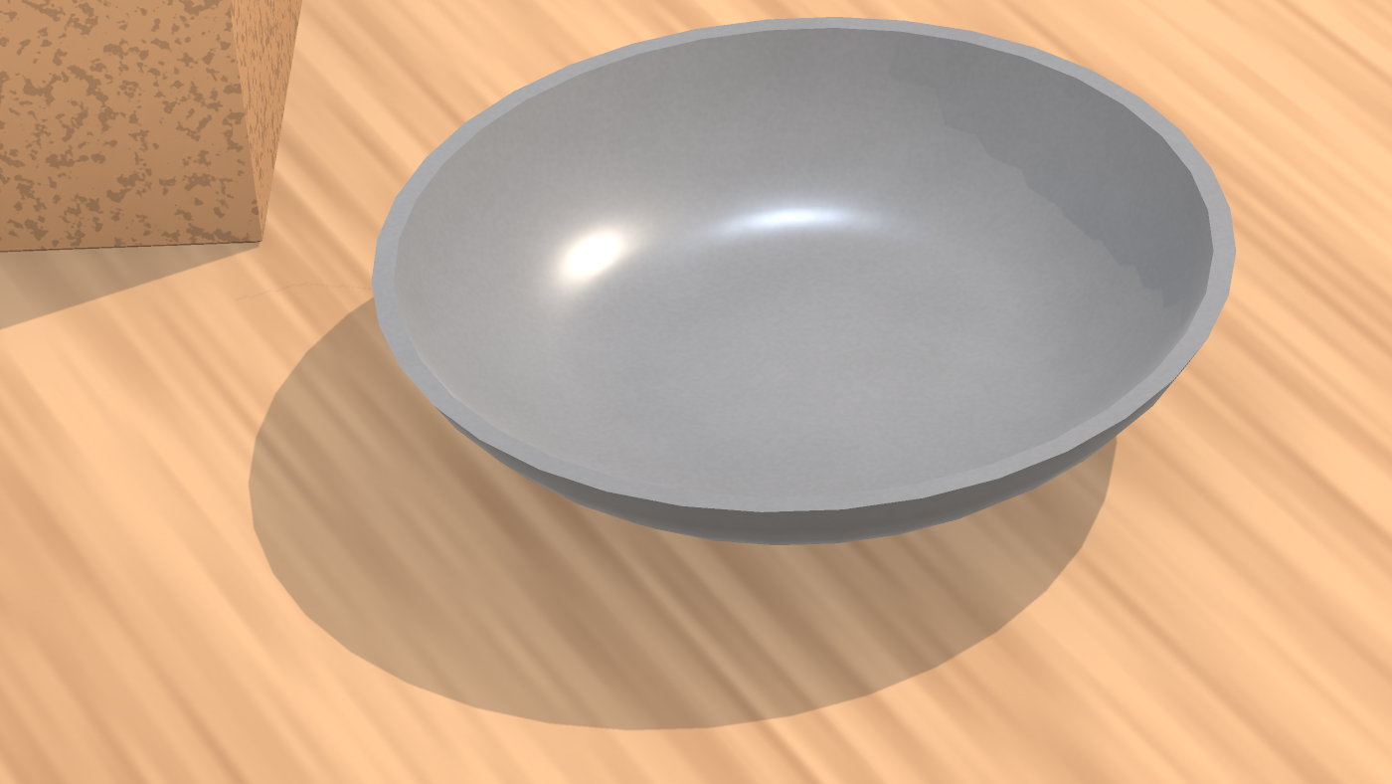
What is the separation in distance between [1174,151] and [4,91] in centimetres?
16.6

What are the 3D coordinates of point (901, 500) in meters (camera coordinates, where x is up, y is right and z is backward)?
(-0.013, 0.025, -0.543)

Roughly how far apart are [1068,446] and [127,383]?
0.142 m

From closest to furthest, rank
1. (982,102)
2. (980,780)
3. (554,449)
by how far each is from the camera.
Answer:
(980,780), (554,449), (982,102)

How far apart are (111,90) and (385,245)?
2.21 inches

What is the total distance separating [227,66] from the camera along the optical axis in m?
0.622

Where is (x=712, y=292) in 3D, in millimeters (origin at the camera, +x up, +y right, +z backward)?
(14, 2, -617)

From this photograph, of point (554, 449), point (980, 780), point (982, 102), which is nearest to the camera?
point (980, 780)

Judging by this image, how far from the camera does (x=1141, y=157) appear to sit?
0.607 meters

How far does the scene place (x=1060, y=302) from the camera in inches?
23.89

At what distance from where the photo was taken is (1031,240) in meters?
0.616

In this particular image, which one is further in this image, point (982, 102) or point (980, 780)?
point (982, 102)

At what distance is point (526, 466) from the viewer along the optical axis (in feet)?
1.820

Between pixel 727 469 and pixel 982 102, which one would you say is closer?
pixel 727 469

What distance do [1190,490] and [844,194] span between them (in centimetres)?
7.7

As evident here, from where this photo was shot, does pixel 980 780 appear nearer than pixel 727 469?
Yes

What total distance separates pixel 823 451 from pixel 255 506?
77 millimetres

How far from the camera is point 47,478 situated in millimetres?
598

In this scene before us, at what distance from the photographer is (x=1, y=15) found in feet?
2.025

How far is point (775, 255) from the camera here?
2.046 feet

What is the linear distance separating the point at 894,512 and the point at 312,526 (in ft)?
0.282

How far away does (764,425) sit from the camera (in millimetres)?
592

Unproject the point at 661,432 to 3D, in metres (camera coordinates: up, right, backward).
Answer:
(-0.005, -0.005, -0.592)
